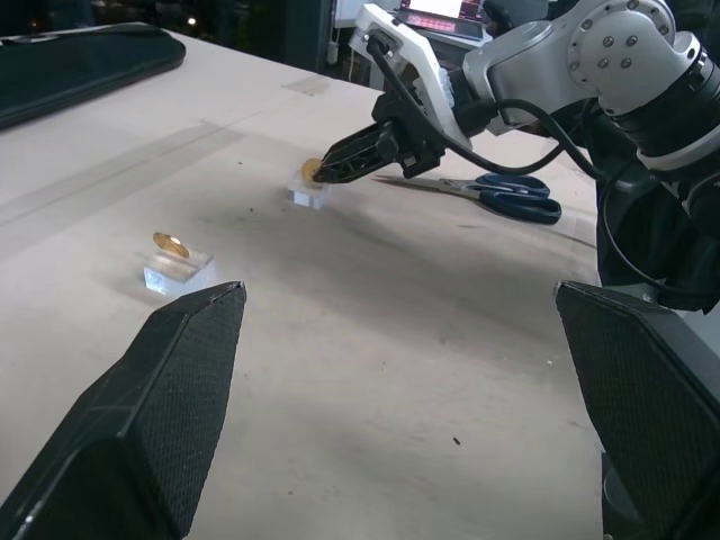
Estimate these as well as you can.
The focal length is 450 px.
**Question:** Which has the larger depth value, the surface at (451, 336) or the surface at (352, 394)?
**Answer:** Between the surface at (451, 336) and the surface at (352, 394), the greater distance from the camera belongs to the surface at (451, 336).

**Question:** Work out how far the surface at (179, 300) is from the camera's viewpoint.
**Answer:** The surface at (179, 300) lies at roughly 8.3 centimetres from the camera.

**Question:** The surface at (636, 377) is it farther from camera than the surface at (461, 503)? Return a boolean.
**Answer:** false

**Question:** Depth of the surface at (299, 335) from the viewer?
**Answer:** Seen from the camera, the surface at (299, 335) lies at a depth of 24.0 centimetres.

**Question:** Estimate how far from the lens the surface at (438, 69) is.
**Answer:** Measured from the camera, the surface at (438, 69) is 27.2 centimetres away.

